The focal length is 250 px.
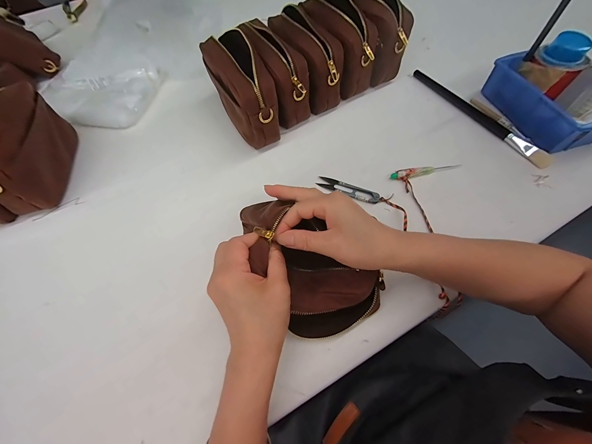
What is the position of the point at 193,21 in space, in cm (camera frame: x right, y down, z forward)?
(-26.7, -52.7, 66.6)

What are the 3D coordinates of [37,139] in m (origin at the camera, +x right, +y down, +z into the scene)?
(-0.410, -0.131, 0.403)

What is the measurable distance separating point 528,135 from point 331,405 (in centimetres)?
57.5

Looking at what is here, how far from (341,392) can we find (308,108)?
499 millimetres

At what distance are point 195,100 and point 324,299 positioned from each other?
0.472 meters

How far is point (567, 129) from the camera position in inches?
15.30

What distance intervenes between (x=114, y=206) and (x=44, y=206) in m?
0.094

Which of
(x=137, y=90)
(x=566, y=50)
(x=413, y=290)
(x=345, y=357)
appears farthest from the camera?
(x=137, y=90)

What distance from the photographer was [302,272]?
295 millimetres

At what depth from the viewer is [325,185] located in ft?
1.374

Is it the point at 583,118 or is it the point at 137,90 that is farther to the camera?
the point at 137,90

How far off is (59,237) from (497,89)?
0.803m

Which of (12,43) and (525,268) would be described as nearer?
(525,268)

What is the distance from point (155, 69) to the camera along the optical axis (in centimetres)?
57.6

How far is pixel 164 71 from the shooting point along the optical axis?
582 mm

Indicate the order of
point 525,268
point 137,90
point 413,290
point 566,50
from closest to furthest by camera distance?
point 525,268 → point 413,290 → point 566,50 → point 137,90

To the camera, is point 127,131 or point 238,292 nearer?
point 238,292

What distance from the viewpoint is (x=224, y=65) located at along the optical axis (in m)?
0.402

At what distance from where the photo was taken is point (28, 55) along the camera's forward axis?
57.0cm

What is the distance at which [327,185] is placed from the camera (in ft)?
1.369

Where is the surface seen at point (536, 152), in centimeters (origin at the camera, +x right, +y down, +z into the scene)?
(39.6, -11.4, 41.8)

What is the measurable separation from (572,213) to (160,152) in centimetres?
68.8

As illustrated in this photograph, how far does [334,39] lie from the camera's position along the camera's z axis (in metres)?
0.420
